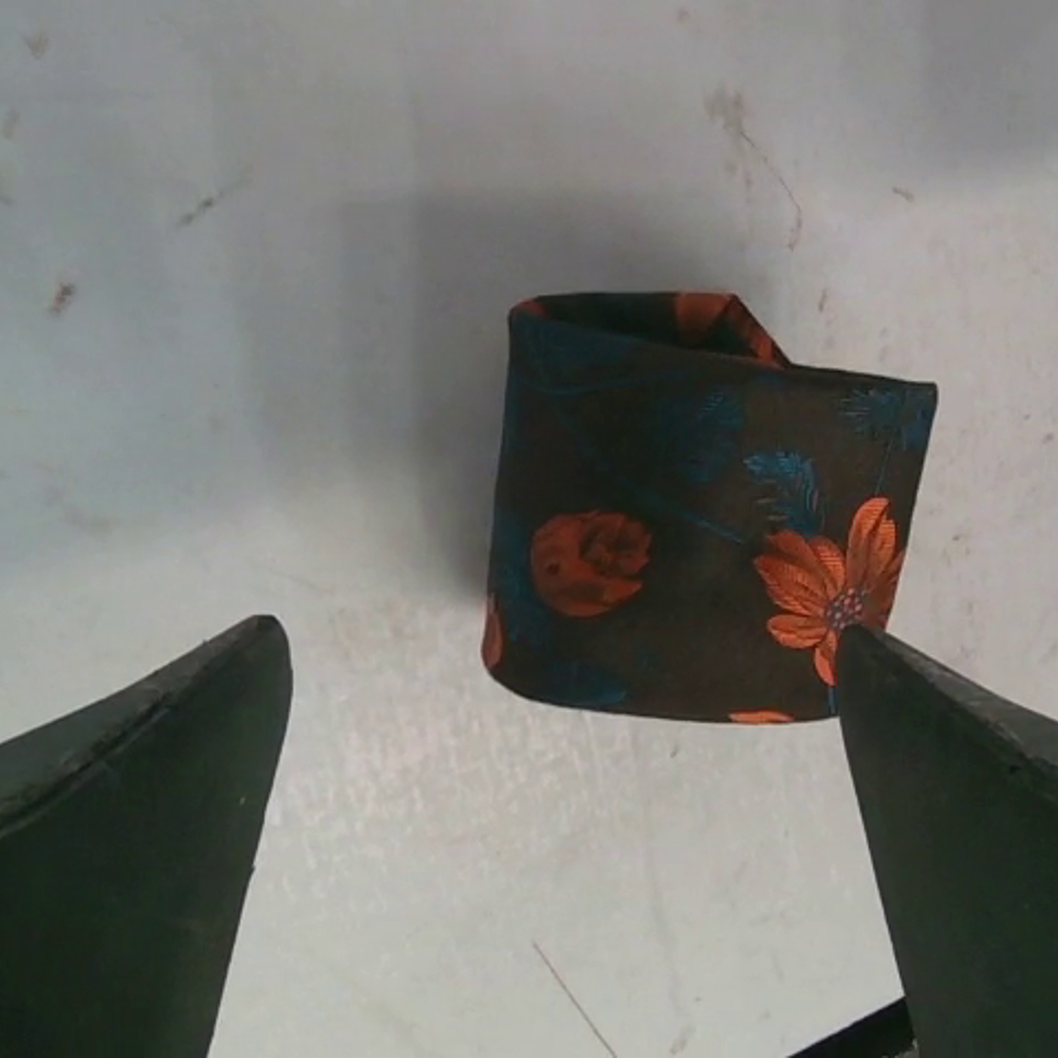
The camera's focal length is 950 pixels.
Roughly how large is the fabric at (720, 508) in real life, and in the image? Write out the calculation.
True span ≈ 8.1 cm
Opposite edges: (497, 489), (906, 524)
Span in pixels = √((906 − 497)² + (524 − 489)²) = 410 px
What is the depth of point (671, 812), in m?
0.253
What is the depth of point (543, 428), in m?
0.171
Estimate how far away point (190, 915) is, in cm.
11.0
